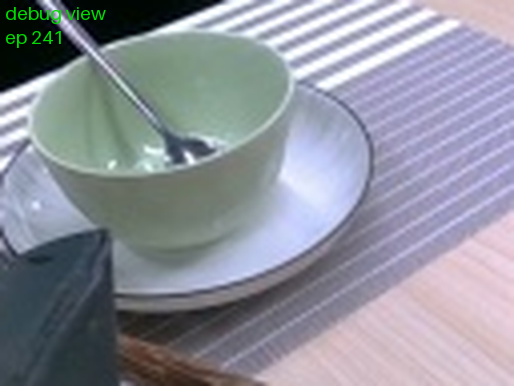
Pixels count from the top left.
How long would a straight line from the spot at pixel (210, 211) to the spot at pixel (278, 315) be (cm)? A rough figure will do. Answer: 5 centimeters
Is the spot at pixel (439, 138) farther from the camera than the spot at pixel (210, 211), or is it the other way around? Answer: The spot at pixel (439, 138)
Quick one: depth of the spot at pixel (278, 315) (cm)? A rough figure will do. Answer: 38 centimeters
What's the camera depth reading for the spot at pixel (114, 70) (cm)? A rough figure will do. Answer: 44 centimeters
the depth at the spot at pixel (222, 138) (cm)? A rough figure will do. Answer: 45 centimeters
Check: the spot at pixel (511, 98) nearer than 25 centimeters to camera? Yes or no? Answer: No
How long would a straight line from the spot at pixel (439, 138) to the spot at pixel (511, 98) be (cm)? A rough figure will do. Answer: 6 centimeters
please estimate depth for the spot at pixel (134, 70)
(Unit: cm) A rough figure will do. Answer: 45 centimeters
